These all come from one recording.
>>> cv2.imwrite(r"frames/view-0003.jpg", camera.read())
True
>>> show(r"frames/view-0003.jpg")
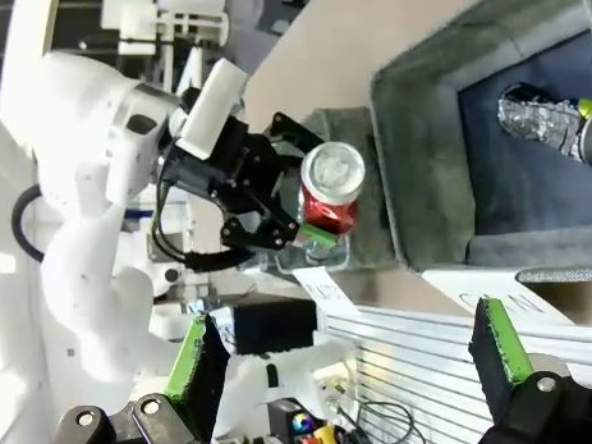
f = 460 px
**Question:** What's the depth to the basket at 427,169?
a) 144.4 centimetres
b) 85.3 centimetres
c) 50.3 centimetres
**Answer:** c

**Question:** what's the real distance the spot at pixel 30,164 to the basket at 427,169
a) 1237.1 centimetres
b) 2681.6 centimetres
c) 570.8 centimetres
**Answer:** c

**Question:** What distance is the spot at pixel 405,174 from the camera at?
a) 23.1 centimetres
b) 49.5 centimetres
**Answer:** b

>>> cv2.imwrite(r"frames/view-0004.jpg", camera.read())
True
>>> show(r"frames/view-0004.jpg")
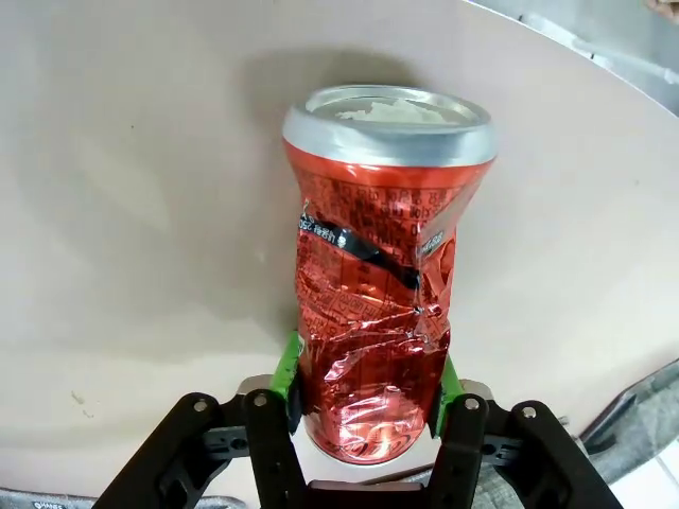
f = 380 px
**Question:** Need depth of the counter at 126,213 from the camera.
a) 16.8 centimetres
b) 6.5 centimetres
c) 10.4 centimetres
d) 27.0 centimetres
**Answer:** c

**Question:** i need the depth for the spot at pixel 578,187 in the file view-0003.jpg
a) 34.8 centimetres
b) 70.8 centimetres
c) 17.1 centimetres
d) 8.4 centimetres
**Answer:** a

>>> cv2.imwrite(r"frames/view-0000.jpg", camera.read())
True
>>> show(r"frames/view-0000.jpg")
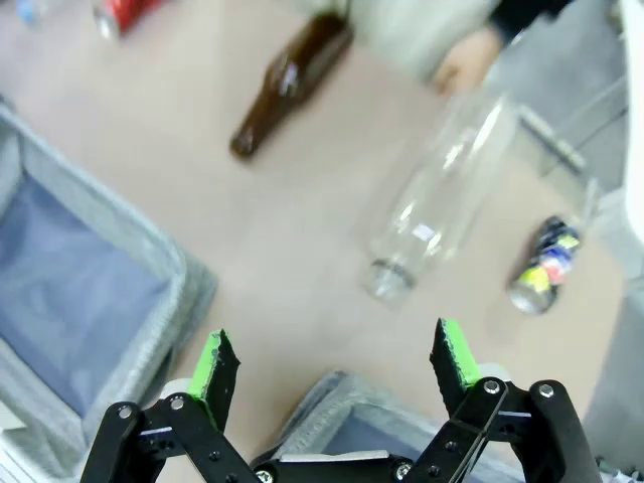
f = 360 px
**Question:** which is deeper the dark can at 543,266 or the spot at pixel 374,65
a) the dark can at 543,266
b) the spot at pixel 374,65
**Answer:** b

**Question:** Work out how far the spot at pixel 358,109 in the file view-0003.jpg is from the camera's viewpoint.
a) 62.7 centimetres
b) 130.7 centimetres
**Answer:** a

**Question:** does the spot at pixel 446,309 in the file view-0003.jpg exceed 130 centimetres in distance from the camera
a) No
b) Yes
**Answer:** a

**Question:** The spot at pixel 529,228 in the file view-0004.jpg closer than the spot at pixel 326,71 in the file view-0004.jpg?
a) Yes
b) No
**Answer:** b

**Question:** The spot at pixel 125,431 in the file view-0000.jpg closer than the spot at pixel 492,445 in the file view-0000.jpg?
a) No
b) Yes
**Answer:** b

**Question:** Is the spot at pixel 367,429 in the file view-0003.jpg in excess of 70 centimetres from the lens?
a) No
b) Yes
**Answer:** b

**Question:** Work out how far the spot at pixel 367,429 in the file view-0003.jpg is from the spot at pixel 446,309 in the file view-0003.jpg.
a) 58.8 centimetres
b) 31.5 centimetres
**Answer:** a

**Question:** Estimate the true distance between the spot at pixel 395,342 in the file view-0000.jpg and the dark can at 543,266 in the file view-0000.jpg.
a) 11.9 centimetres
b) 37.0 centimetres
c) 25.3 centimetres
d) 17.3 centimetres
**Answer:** d

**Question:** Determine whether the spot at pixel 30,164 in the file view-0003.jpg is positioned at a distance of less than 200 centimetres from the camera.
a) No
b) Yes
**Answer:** a

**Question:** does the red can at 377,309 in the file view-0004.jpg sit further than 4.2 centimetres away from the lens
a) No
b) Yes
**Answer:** b

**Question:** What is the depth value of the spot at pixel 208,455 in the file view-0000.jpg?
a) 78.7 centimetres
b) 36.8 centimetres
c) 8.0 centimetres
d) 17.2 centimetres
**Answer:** c

